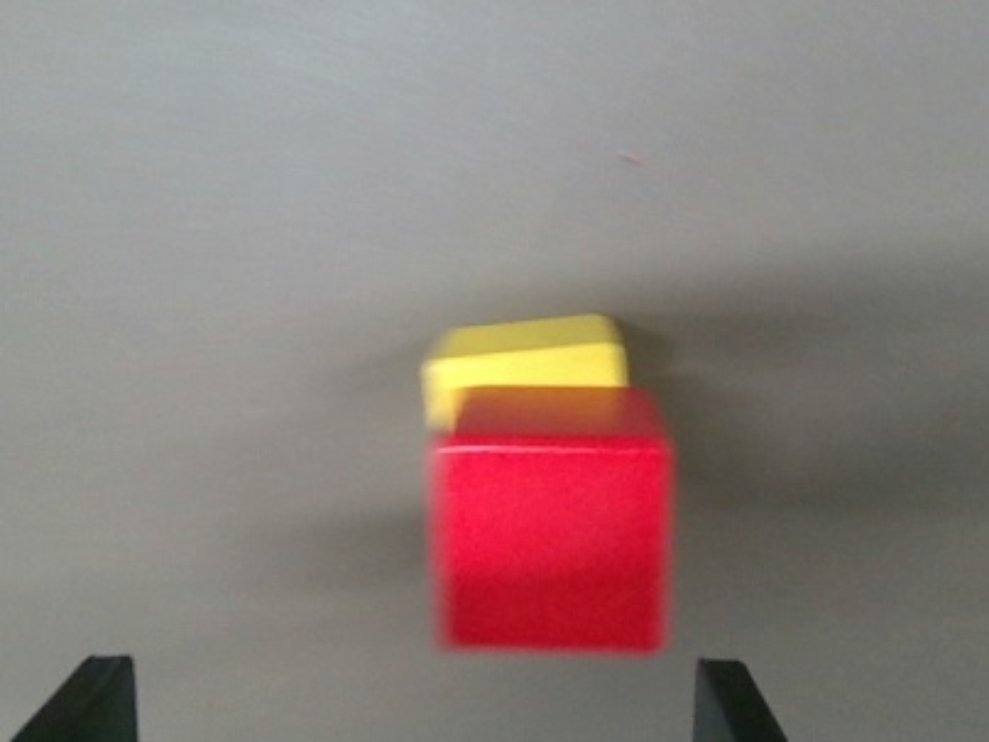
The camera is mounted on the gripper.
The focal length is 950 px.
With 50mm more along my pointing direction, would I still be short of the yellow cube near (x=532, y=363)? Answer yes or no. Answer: yes
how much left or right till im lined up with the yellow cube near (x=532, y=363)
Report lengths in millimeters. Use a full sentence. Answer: Measured sideways from the fingers, the position of the yellow cube near (x=532, y=363) is 25mm to the right.
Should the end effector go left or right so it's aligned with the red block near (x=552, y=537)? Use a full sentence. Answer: Measured against the claw, the red block near (x=552, y=537) lies right.
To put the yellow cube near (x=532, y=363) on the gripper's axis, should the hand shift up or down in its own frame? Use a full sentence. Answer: In gripper coordinates, pointing straight at the yellow cube near (x=532, y=363) requires the gripper to move up.
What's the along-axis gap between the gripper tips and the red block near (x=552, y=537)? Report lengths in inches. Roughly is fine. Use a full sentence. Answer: The fingertips would draw level with the red block near (x=552, y=537) after a forward move of 2in.
